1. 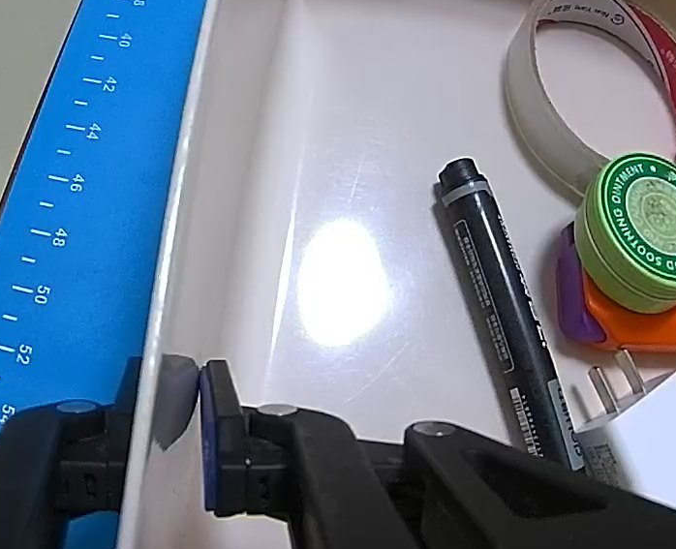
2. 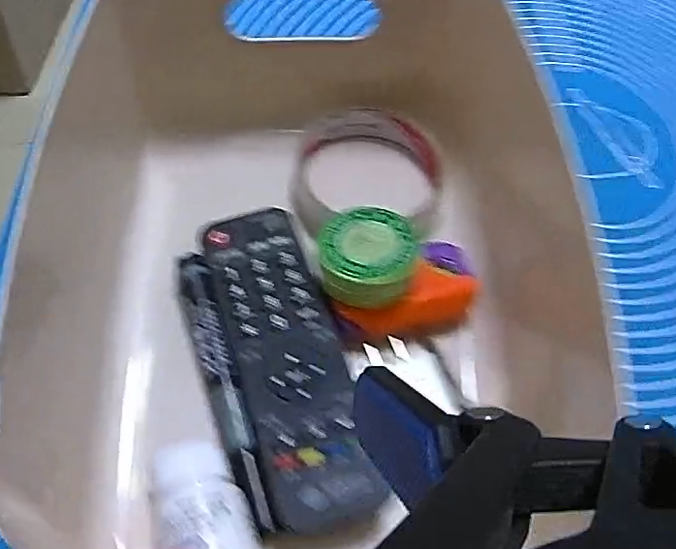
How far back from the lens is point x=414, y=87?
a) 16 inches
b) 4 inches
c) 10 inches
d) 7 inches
a

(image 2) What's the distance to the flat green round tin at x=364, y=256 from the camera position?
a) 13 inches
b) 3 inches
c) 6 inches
a

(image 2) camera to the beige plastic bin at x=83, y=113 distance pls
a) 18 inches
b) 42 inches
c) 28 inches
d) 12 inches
d

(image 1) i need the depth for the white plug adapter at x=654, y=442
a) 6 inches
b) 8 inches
b

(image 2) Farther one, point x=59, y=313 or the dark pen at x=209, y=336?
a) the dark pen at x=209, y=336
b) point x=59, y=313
a

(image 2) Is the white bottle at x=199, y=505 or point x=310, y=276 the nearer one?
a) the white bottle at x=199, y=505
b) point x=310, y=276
a

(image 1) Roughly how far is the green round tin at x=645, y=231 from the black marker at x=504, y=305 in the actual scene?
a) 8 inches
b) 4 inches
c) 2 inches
c

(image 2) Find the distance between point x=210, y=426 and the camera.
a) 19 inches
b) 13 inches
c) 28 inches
b

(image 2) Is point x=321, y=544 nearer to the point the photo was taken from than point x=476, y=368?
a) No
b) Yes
b

